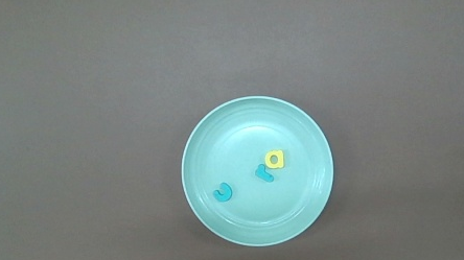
Give your best guess for how wide the green plate is. Answer in a sentence. -> It's about 0.196 m across.
What's the distance from my viewpoint to the green plate? Tell me briefly. -> Estimated at 0.552 m.
